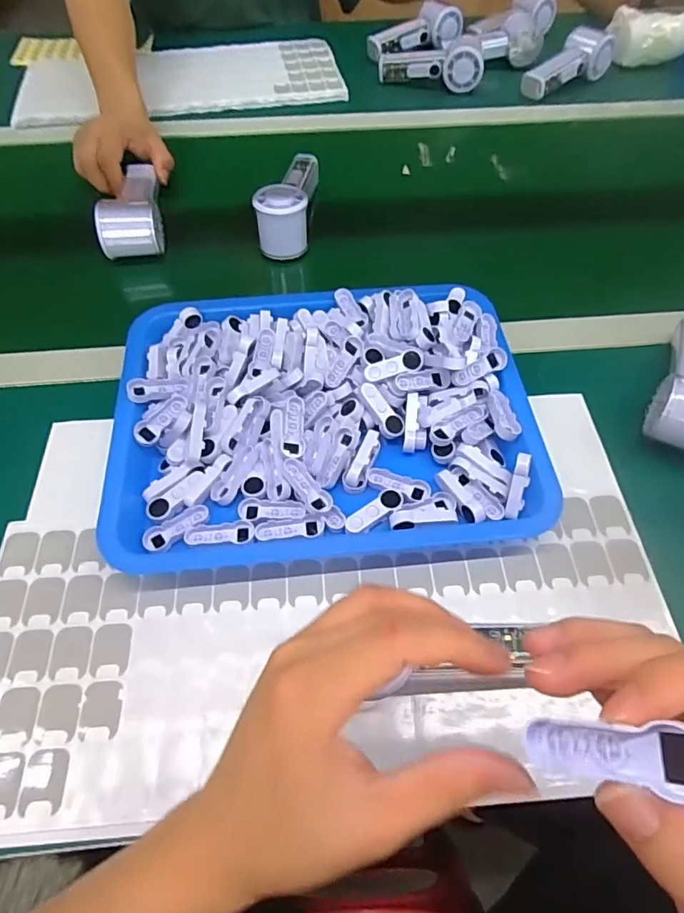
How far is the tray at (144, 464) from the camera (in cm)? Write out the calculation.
Endpoints: (96, 531), (563, 496)
Physical size ≈ 38.9 cm
Apparent size = √((563 − 96)² + (531 − 496)²) = 468 px
Focal length ≈ 530 px
Distance from the camera = focal length × physical size ÷ apparent size = 530 × 38.9 ÷ 468 = 44.1 cm
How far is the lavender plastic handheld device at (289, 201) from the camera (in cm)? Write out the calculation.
Endpoints: (298, 153), (280, 261)
Physical size ≈ 12.5 cm
Apparent size = √((298 − 280)² + (261 − 153)²) = 109 px
Distance from the camera = focal length × physical size ÷ apparent size = 530 × 12.5 ÷ 109 = 60.8 cm
